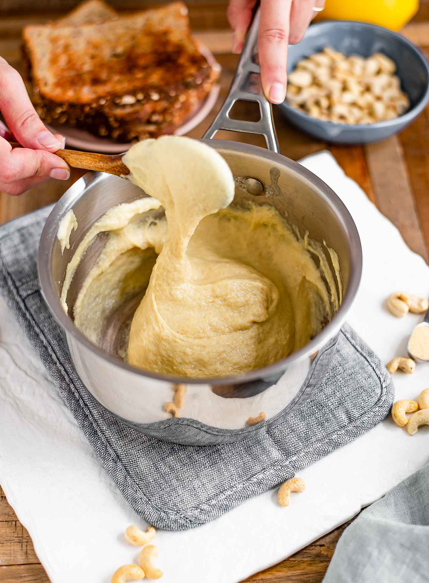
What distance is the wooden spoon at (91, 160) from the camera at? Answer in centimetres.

Around 46.6 centimetres.

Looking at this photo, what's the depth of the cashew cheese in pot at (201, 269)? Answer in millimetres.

Around 513 millimetres.

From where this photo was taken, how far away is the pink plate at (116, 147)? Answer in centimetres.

Around 62.8 centimetres.

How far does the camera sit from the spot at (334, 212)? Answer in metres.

Around 0.458 metres.

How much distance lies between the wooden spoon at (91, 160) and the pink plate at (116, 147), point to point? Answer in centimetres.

Around 16.5 centimetres.

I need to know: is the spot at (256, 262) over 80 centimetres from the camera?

No.

